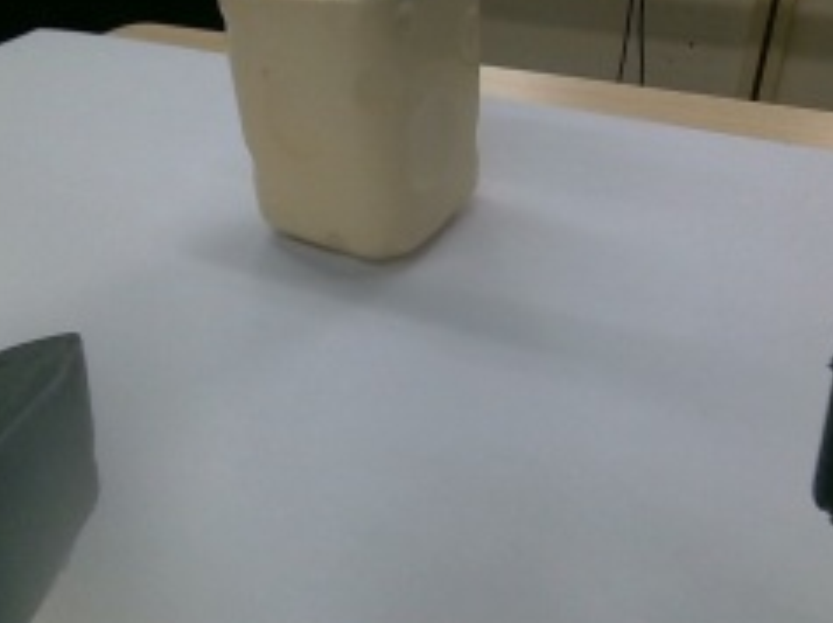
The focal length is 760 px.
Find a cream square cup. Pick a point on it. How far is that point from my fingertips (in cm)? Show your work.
Where the fingertips would meet: at (443, 367), depth: about 11.2 cm
Cream square cup: at (351, 61), depth: about 25.8 cm
Ahead = object depth - fingertip depth = 25.8 - 11.2 = 14.6 cm
Right of the fingertips: about -1.9 cm
Down from the fingertips: about -9.3 cm
Distance = sqrt(ahead^2 + right^2 + down^2) = sqrt(14.6^2 + (-1.9)^2 + (-9.3)^2) = 17.4 cm
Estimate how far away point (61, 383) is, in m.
0.08
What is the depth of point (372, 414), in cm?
24.6
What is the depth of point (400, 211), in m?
0.30
